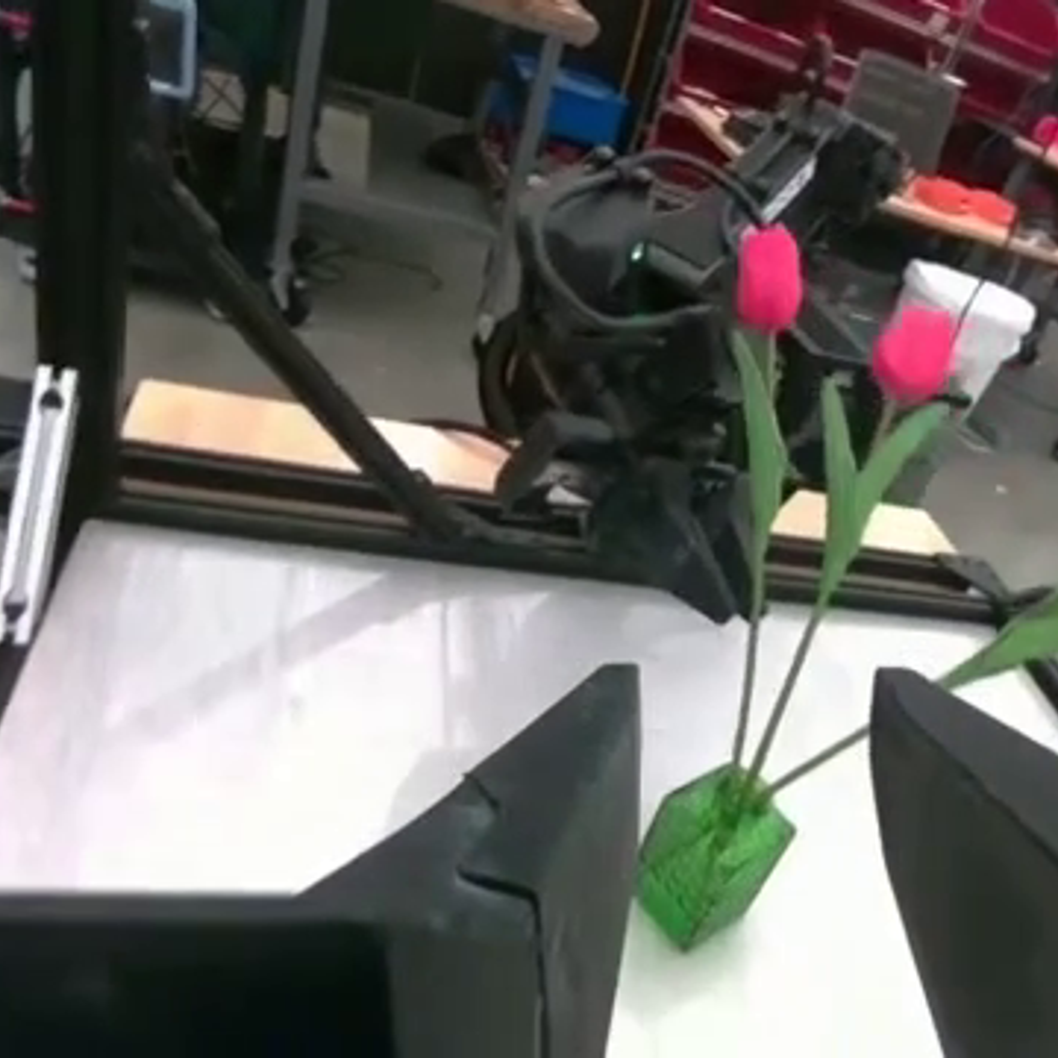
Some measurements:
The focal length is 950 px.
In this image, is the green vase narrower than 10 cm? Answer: yes
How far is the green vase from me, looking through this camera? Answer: Maybe 46.7 cm.
